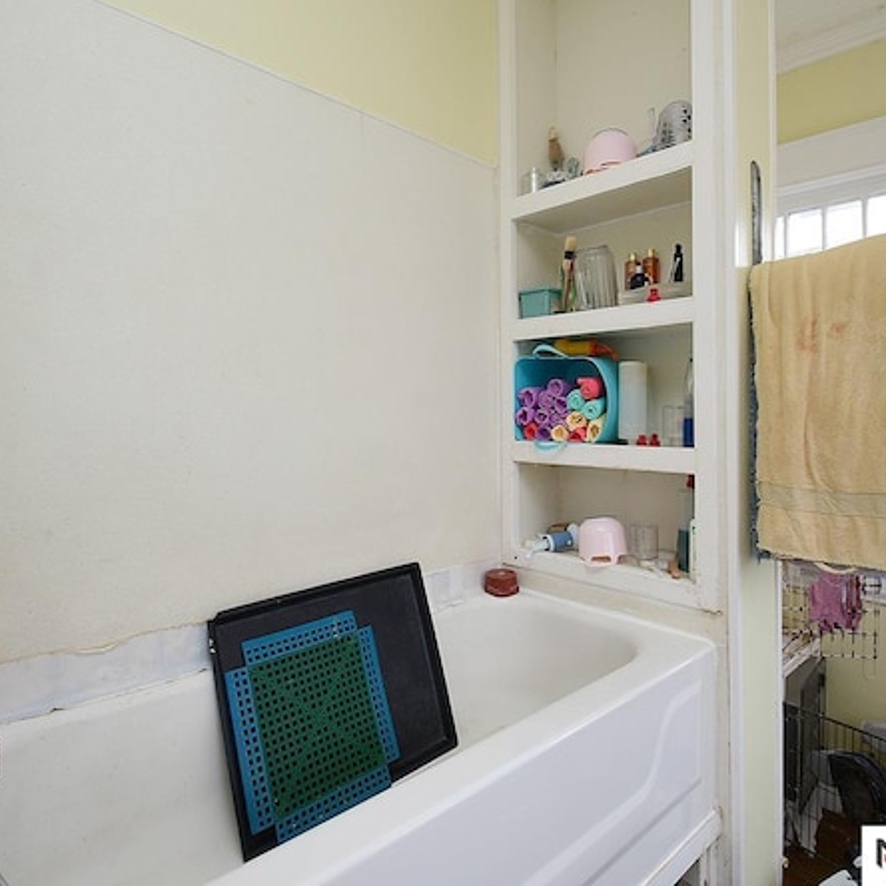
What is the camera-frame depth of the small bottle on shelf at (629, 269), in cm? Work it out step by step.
Opposite edges: (631, 252), (628, 290)
Physical size across the line of sight: about 9.8 cm
Size in pixels = sqrt((631 - 628)^2 + (290 - 252)^2) = 38 px
Focal length: about 560 px
Depth = focal length * physical size / size in pixels = 560 * 9.8 / 38 = 144.4 cm
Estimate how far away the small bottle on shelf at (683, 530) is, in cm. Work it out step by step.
Opposite edges: (692, 475), (681, 573)
Physical size across the line of sight: about 24.0 cm
Size in pixels = sqrt((692 - 681)^2 + (573 - 475)^2) = 99 px
Depth = focal length * physical size / size in pixels = 560 * 24.0 / 99 = 135.8 cm
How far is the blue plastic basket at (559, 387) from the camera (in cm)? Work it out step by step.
Opposite edges: (512, 393), (619, 393)
Physical size across the line of sight: about 29.6 cm
Size in pixels = 619 - 512 = 107 px
Depth = focal length * physical size / size in pixels = 560 * 29.6 / 107 = 154.9 cm
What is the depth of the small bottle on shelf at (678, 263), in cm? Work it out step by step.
Opposite edges: (678, 243), (678, 282)
Physical size across the line of sight: about 9.6 cm
Size in pixels = 282 - 243 = 39 px
Depth = focal length * physical size / size in pixels = 560 * 9.6 / 39 = 137.8 cm
